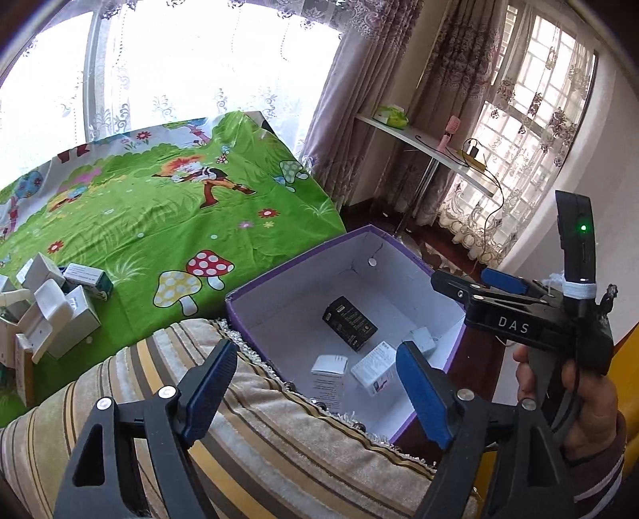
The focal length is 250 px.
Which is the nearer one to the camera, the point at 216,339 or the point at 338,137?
the point at 216,339

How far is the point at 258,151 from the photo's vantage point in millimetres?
490

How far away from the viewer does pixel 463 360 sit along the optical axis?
1.009 metres

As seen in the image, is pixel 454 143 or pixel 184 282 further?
pixel 454 143

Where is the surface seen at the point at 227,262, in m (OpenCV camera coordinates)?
(-0.116, -0.018, 0.312)

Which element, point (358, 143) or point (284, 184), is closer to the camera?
point (284, 184)

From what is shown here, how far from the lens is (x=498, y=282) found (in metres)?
0.211

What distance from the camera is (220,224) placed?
14.09 inches

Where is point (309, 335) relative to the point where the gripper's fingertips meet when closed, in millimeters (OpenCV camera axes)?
(-9, 60, 256)

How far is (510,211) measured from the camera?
119.5cm

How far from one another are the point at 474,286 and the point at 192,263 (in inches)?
12.30

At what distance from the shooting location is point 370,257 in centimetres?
47.6

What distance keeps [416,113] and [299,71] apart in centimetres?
90.0

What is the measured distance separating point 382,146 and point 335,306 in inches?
51.91

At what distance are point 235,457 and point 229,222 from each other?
13.17 inches

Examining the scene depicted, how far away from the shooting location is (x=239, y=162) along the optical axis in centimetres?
48.9

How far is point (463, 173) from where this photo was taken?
29.25 inches

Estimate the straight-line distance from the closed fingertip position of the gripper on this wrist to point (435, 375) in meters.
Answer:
0.068

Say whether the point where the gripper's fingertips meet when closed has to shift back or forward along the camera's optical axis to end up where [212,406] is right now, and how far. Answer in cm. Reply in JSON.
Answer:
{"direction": "back", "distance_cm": 5.2}

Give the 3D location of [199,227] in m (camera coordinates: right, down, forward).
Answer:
(-0.177, -0.073, 0.341)

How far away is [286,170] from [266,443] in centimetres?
47.1

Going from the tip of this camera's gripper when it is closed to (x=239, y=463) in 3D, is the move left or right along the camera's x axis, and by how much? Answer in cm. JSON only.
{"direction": "left", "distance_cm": 4.0}

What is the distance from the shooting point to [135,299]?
0.237m

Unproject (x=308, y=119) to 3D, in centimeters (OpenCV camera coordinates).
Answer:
(-3.3, -72.3, 97.5)

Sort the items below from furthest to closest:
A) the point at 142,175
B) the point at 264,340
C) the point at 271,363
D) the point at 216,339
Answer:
the point at 142,175 → the point at 264,340 → the point at 271,363 → the point at 216,339

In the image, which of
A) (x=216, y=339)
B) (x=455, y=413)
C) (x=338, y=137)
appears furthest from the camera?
(x=338, y=137)

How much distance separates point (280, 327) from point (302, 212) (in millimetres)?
196
